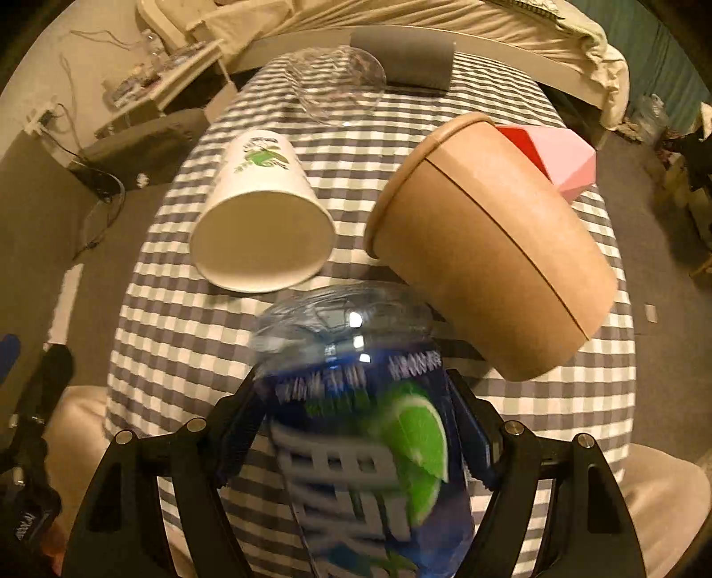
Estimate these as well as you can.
The spot at <455, 338> sits 5 inches from the camera.
The camera depth at the spot at <372, 107> is 8 inches.
The distance between the lens and the spot at <161, 366> is 6 inches.
The range from the camera to the spot at <508, 434> is 3 inches.
The spot at <128, 250> lies at roughly 18 inches from the camera.
The photo places the spot at <566, 246> at a depth of 3 inches.
